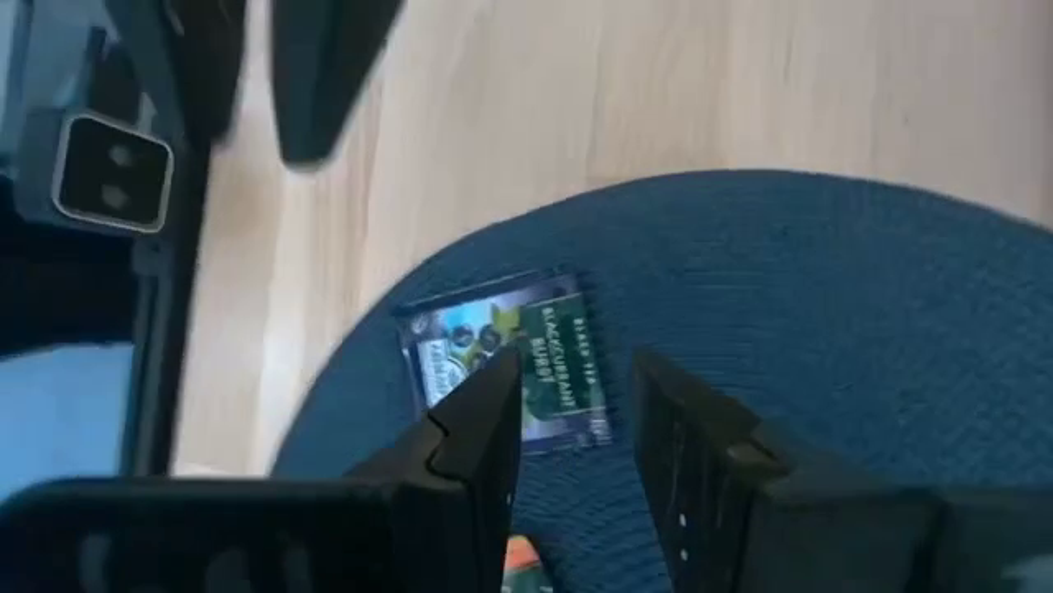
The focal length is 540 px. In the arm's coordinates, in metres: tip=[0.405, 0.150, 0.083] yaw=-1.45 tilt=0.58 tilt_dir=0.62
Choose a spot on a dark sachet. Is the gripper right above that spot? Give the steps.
Dark sachet: pixel (563, 366)
Going straight down, the gripper lands at: (629, 380)
Offset right in the image ≈ -0.023 m
Offset up in the image ≈ 0.005 m
Image right, in the arm's axes = (cos(yaw), sin(yaw)) = (cos(-1.45), sin(-1.45)) = (0.121, -0.993)
Image up, in the arm's axes = (-sin(yaw), cos(yaw)) = (0.993, 0.121)
Move = offset right × image right + offset up × image up = -0.023 × (0.121, -0.993) + 0.005 × (0.993, 0.121) = (0.002, 0.023) m
Target = tip + move = (0.405, 0.150) + (0.002, 0.023) = (0.407, 0.173) m
Length of the move = √(0.002² + 0.023²) = 0.023 m
Lined up (within 0.02 m)? 0.023 ≥ 0.02, so no
